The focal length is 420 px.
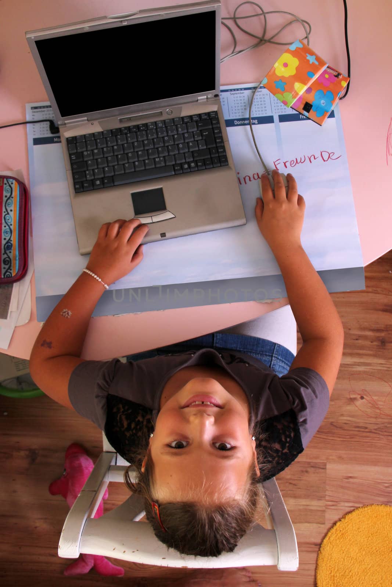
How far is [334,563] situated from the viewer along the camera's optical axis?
51.1 inches

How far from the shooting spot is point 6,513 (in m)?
1.36

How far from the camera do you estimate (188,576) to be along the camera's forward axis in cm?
129

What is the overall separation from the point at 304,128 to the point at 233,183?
203 millimetres

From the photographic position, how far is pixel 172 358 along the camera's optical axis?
32.4 inches

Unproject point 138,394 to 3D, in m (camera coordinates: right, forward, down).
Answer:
(-0.11, 0.77, 0.19)

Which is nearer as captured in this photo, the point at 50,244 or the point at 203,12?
the point at 203,12

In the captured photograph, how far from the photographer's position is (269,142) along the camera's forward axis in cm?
86

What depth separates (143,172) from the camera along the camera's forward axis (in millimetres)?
805

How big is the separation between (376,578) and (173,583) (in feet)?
2.03

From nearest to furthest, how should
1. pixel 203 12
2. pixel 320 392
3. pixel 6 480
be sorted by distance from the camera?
1. pixel 203 12
2. pixel 320 392
3. pixel 6 480

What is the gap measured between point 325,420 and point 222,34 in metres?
1.15

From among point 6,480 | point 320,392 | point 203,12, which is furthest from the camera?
point 6,480

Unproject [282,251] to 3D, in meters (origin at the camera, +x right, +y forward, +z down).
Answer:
(0.16, 0.78, -0.08)

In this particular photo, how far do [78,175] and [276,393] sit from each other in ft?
1.81

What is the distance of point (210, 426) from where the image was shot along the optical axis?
2.15 feet

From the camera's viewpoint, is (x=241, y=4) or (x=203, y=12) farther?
(x=241, y=4)

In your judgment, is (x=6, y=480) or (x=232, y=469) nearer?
(x=232, y=469)

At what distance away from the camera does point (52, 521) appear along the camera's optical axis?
1.34m

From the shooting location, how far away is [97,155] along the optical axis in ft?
2.64

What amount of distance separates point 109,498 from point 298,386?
0.92 metres

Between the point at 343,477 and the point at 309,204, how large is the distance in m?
0.97

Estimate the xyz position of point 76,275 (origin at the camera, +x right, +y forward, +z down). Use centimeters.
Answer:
(-23, 81, -3)
